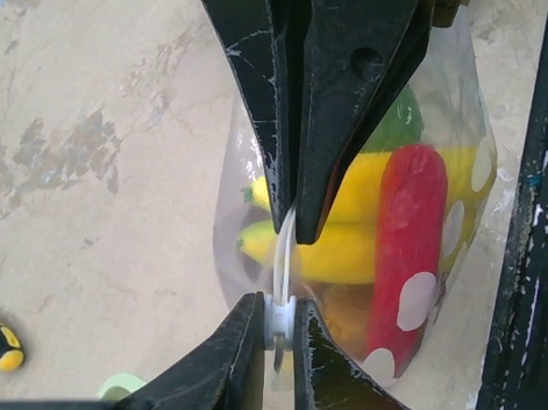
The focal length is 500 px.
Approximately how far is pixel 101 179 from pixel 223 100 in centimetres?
14.9

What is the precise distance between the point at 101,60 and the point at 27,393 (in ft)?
1.212

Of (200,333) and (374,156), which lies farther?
(200,333)

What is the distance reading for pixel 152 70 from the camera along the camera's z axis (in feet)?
1.861

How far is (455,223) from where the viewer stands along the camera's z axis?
241 mm

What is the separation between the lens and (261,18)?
4.44 inches

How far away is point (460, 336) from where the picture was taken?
34.4 cm

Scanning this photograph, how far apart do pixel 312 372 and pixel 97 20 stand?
65.0 cm

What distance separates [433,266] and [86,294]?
352 millimetres

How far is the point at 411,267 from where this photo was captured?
221mm

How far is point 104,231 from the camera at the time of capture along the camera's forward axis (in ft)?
1.627

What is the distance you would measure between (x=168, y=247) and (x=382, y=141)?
0.289 meters

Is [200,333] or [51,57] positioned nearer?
[200,333]

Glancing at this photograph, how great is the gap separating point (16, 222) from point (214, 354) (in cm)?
51.7

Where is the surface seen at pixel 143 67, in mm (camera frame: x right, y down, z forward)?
(-144, -152, 574)

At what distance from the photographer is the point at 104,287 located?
46.8cm

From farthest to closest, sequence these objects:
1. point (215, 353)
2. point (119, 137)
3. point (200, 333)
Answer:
point (119, 137) → point (200, 333) → point (215, 353)

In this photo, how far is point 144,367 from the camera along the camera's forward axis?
0.420m

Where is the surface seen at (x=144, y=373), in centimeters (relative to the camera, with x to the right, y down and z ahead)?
(-10.7, 14.0, 41.8)

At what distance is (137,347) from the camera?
43.0 cm

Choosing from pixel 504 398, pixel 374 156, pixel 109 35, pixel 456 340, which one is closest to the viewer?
pixel 374 156

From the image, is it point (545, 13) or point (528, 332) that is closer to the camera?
point (528, 332)

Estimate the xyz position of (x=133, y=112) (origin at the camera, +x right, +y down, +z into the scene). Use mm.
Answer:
(-150, -99, 551)
